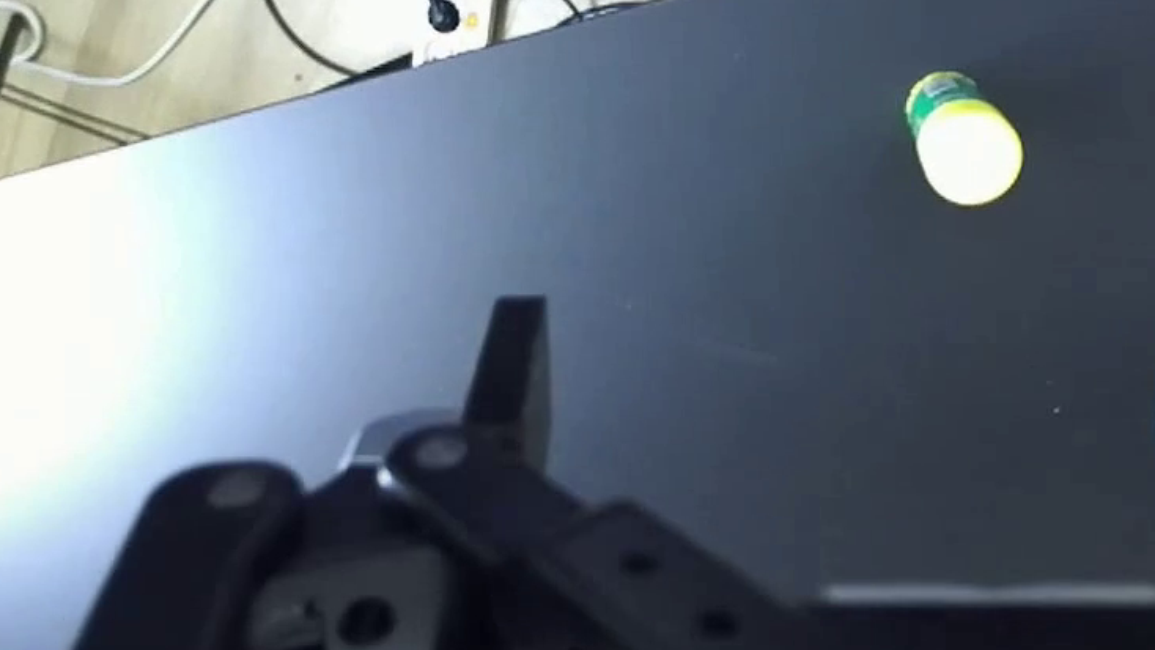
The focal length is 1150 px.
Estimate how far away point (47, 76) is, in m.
1.379
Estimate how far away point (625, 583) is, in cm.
8.9
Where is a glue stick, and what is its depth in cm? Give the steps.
Pixel: (963, 140)
Edge pixels: (922, 172), (996, 107)
Apparent size = √((996 - 922)² + (172 - 107)²) = 98 px
Real size ≈ 3.1 cm
Distance = focal length × real size / apparent size = 1150 × 3.1 / 98 = 36.4 cm
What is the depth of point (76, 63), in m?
1.371
